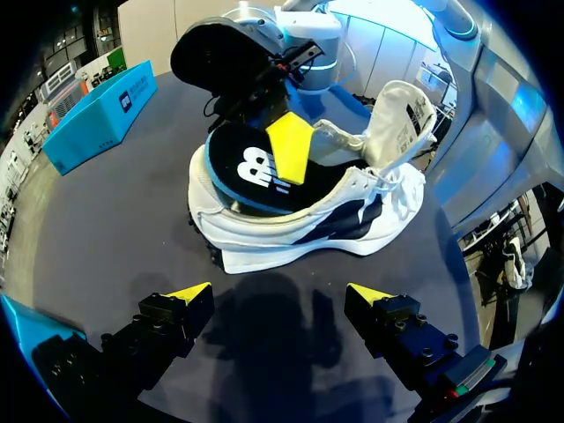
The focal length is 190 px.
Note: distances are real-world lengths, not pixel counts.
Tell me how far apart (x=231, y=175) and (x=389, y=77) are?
2785 millimetres

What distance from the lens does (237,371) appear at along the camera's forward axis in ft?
0.444

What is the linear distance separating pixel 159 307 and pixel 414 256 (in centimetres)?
28.6

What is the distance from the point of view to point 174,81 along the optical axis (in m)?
0.493

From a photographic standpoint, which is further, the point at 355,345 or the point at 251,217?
the point at 355,345

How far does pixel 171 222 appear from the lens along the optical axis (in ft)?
0.698

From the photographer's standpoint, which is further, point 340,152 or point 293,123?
point 340,152

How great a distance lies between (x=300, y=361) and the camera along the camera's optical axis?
146 millimetres

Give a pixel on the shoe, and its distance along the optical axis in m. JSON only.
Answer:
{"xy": [308, 231], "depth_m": 0.143}

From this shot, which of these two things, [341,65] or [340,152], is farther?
[341,65]

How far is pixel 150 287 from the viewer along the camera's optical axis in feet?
0.552

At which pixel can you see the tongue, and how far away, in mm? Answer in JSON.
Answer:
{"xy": [401, 119], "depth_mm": 111}

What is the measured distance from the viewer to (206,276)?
18.5cm

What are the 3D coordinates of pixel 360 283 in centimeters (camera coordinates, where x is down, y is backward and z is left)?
(7.8, -19.1, -9.3)

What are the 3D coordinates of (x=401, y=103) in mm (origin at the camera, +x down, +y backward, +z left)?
(-89, -105, -96)

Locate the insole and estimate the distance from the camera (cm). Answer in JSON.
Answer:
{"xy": [248, 168], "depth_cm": 10.3}

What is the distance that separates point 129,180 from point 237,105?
249mm

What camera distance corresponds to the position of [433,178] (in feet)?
1.708

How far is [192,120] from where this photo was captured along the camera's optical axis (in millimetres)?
332

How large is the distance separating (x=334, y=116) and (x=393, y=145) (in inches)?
11.58
